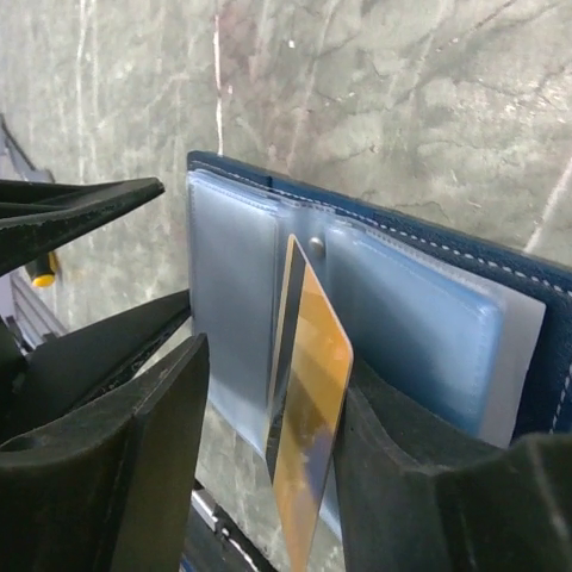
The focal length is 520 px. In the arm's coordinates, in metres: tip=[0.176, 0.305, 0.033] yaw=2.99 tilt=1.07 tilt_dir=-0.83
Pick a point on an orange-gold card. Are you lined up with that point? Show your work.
Orange-gold card: at (312, 352)
Spot straight below the gripper: (282, 344)
Error right in the picture ≈ 0.020 m
Error up in the picture ≈ 0.006 m
Picture right, in the arm's axes = (cos(yaw), sin(yaw)) = (cos(2.99), sin(2.99)) = (-0.989, 0.151)
Picture up, in the arm's axes = (-sin(yaw), cos(yaw)) = (-0.151, -0.989)
Move = error right × picture right + error up × picture up = 0.020 × (-0.989, 0.151) + 0.006 × (-0.151, -0.989) = (-0.021, -0.003) m
Target = tip + move = (0.176, 0.305) + (-0.021, -0.003) = (0.155, 0.302) m
Length of the move = √((-0.021)² + (-0.003)²) = 0.021 m
Lined up (within 0.02 m)? 0.021 ≥ 0.02, so no
